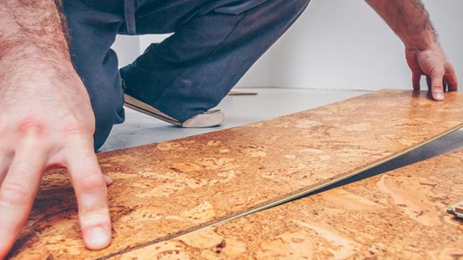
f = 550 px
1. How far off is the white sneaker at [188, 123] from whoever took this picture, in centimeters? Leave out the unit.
118
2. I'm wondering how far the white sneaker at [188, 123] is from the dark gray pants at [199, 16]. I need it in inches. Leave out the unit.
9
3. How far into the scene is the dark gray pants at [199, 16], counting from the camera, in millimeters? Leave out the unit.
1115
